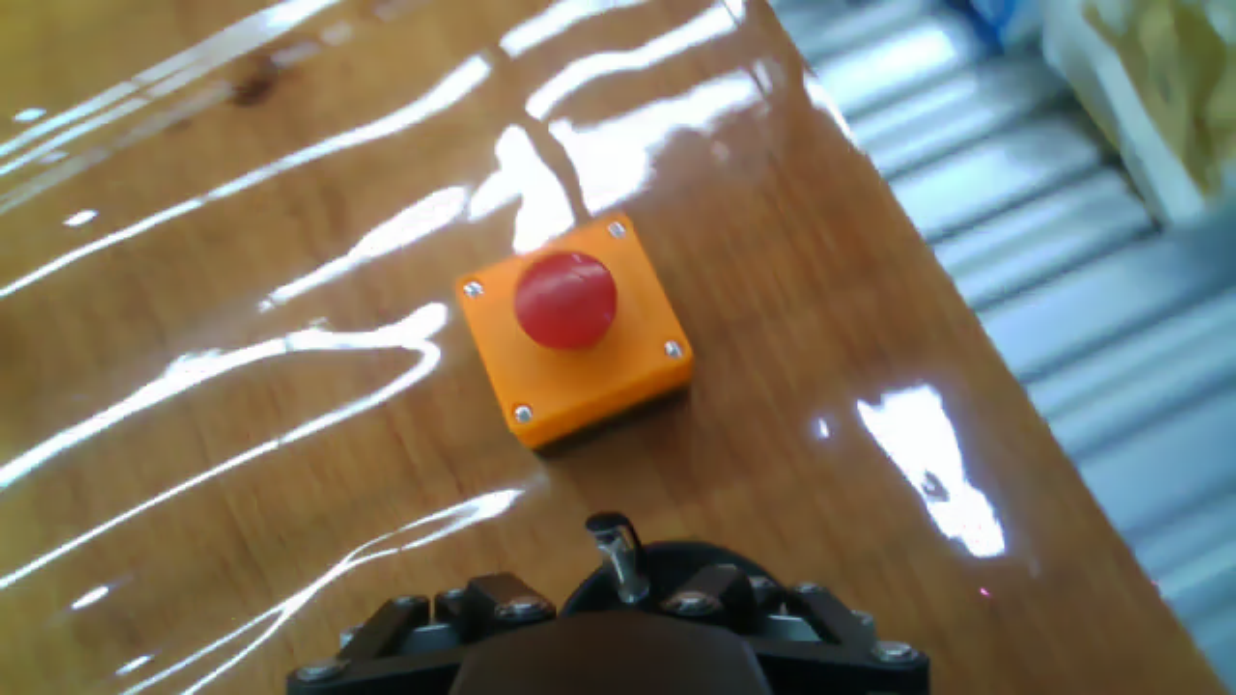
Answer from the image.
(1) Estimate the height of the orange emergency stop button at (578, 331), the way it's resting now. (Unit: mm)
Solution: It's 94 mm tall.
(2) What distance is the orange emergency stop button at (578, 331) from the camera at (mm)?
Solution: Estimated at 319 mm.
